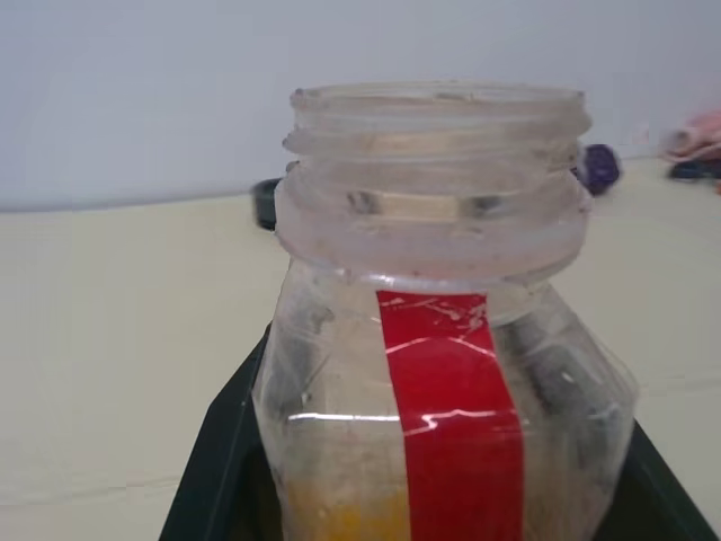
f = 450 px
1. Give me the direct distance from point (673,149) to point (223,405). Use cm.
Around 75.2 centimetres.
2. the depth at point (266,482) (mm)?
65 millimetres or so.
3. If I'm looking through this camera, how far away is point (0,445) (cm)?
Depth: 24.0 centimetres.
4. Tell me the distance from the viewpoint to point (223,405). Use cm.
7.1 centimetres.
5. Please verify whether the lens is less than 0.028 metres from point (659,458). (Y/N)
N
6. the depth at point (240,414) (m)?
Roughly 0.068 metres.
